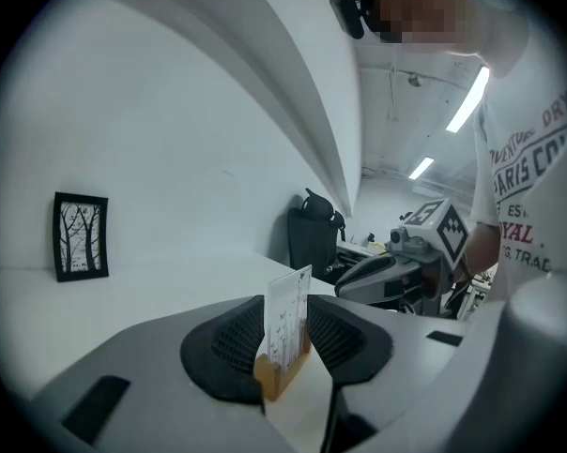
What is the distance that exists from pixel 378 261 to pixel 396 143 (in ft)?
11.299

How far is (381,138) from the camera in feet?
7.402

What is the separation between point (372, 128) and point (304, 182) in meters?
2.503

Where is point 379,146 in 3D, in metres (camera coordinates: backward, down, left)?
(-2.514, -1.766, -2.109)

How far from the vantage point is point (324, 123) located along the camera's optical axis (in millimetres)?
622

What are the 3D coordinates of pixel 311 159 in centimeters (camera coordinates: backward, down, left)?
(-93.3, -47.0, -19.3)

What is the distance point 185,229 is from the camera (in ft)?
1.102

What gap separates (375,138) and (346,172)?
2.043 m

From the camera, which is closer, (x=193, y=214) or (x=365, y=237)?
(x=193, y=214)

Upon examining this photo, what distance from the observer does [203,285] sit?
0.278m

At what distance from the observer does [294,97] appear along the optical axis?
1.610ft

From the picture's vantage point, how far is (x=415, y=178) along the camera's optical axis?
2.785 m

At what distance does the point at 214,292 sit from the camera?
27.2cm

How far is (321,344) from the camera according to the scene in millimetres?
86

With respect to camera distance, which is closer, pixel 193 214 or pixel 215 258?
pixel 193 214

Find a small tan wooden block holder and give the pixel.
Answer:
[275, 371]

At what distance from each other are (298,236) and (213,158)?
595 millimetres

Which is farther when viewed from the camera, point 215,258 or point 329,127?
point 329,127
